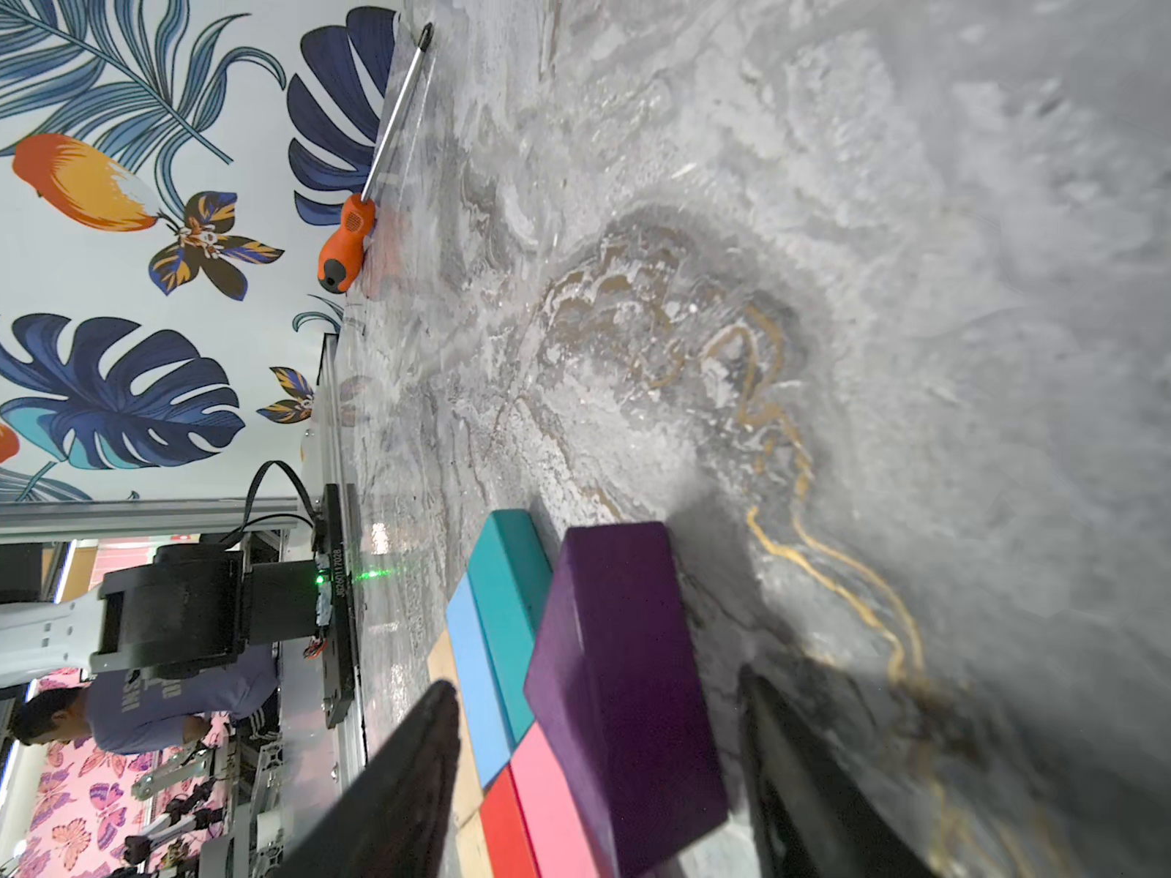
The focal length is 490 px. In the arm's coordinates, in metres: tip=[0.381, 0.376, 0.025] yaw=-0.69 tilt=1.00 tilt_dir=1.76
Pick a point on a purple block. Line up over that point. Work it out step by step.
Purple block: pixel (622, 668)
Where the gripper would land: (606, 709)
Offset right in the picture ≈ 0.007 m
Offset up in the picture ≈ 0.009 m
Picture right, in the arm's axes = (cos(yaw), sin(yaw)) = (cos(-0.69), sin(-0.69)) = (0.771, -0.637)
Picture up, in the arm's axes = (-sin(yaw), cos(yaw)) = (0.637, 0.771)
Move = offset right * picture right + offset up * picture up = 0.007 * (0.771, -0.637) + 0.009 * (0.637, 0.771) = (0.011, 0.002) m
New position = tip + move = (0.381, 0.376) + (0.011, 0.002) = (0.392, 0.378) m
Length of the move = sqrt(0.011^2 + 0.002^2) = 0.011 m
Lined up to begin with (within 0.02 m)? 0.011 < 0.02, so yes
